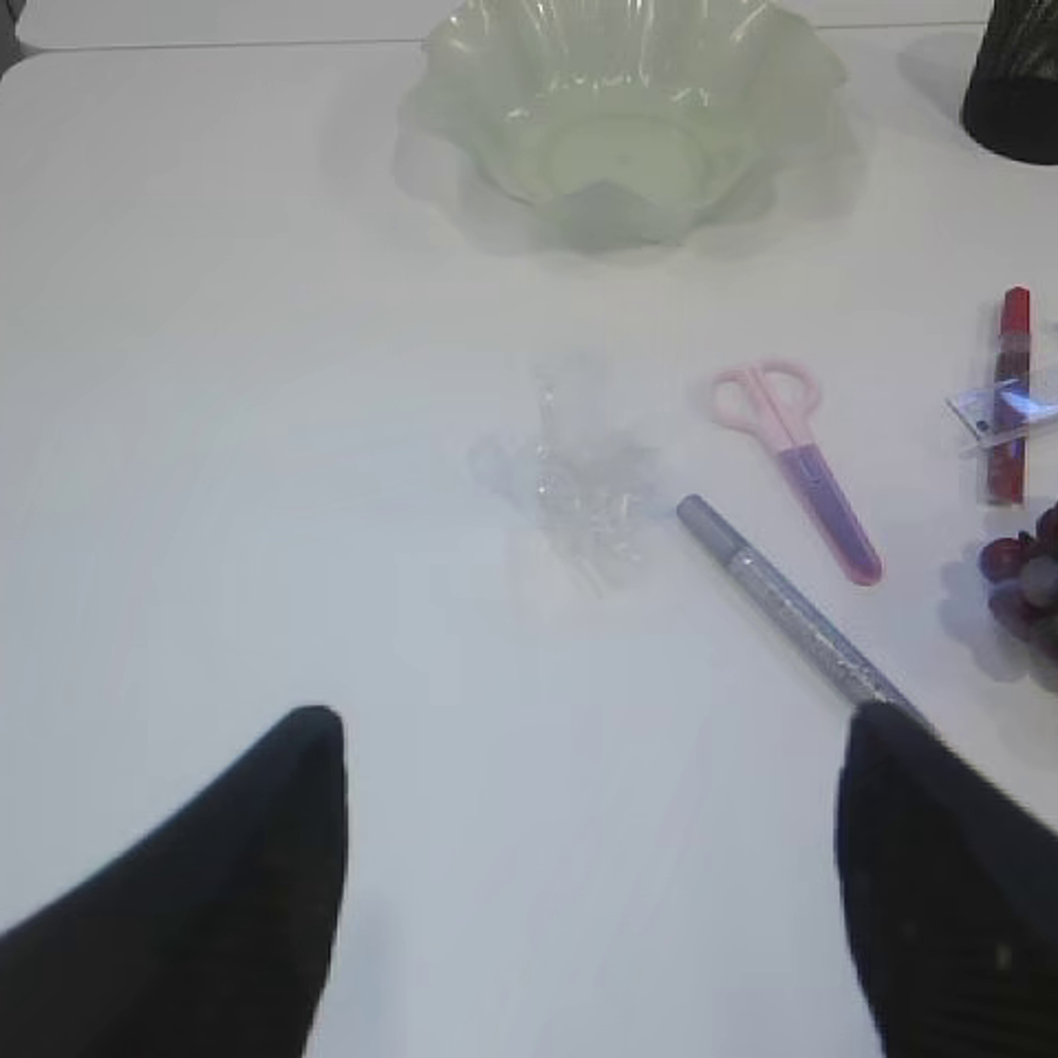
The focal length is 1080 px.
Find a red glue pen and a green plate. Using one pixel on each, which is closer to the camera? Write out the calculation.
Red glue pen: pixel (1015, 364), depth ≈ 48.8 cm
Green plate: pixel (629, 111), depth ≈ 62.0 cm
Depths: 48.8 < 62.0
Closer: red glue pen
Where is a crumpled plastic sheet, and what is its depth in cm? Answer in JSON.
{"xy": [583, 474], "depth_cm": 45.7}
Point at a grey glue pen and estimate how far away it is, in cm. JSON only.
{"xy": [792, 616], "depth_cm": 40.2}
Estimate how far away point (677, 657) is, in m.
0.402
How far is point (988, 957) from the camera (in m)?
0.082
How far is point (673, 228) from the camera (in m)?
0.549
